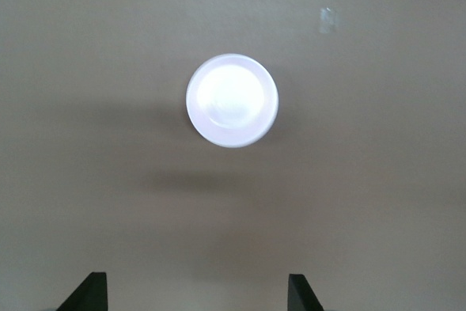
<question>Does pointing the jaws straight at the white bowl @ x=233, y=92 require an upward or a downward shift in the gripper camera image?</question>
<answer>up</answer>
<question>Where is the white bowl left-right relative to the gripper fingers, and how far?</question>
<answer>right 1.2 inches</answer>
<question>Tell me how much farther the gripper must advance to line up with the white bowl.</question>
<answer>11.3 inches</answer>
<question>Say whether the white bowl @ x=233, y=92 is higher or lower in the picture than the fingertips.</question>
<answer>higher</answer>
